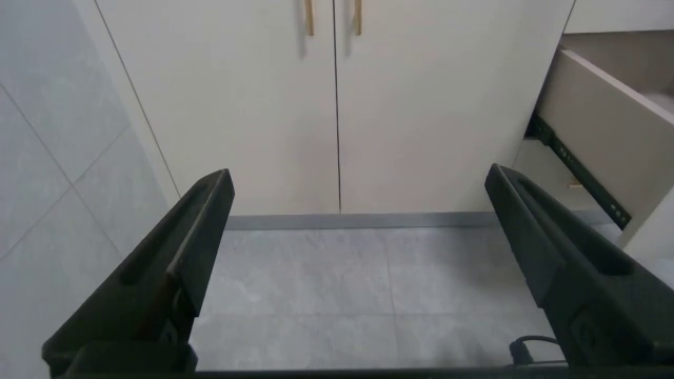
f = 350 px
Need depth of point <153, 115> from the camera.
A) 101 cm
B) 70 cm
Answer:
B)
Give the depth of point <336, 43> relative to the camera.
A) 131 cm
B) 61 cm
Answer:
B)
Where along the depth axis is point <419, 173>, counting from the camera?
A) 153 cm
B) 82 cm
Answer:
B)
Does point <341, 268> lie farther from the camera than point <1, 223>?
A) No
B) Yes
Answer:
B)
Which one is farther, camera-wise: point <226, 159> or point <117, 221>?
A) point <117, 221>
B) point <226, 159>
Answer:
B)
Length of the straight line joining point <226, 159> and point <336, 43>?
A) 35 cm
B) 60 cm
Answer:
A)
